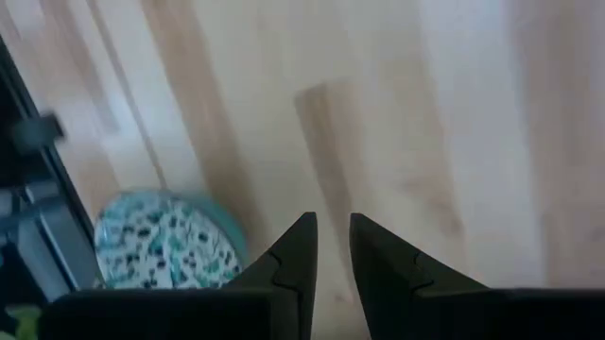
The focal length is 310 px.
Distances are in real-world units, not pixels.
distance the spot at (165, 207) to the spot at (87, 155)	0.123 m
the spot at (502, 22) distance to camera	0.167 m
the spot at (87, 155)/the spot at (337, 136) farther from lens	The spot at (87, 155)
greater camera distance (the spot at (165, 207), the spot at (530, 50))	The spot at (165, 207)
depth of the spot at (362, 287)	0.091 m
